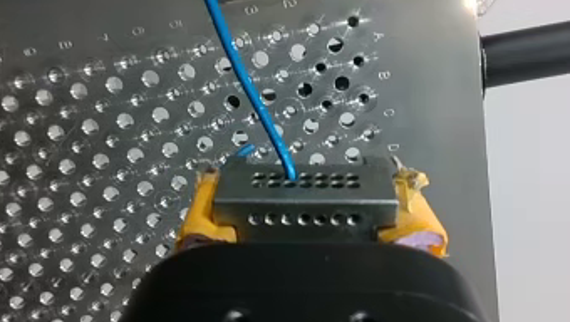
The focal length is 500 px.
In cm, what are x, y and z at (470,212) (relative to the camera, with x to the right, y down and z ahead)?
(11.2, 3.1, 30.2)

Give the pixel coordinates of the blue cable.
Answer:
(238,62)

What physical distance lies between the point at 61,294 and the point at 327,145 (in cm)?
18.3

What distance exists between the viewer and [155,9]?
267 mm

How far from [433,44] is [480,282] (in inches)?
6.02

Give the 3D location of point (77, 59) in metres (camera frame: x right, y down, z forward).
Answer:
(-0.109, -0.054, 0.274)

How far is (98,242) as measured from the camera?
0.30 m

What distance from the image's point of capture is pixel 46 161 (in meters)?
0.29

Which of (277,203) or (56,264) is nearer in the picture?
(277,203)

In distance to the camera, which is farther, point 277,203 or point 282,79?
point 282,79

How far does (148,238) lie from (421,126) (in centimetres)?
17.2

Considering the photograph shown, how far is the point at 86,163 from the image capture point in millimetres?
289

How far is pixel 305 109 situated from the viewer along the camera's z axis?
11.32 inches

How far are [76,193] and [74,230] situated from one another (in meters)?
0.02

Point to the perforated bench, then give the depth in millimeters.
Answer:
(76,121), 283 millimeters

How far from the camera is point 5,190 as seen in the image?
29.6 cm

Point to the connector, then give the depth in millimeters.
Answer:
(302, 202), 121 millimeters

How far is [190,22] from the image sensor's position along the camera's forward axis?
267 millimetres

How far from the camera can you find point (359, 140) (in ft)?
0.96

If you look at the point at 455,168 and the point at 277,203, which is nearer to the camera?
the point at 277,203
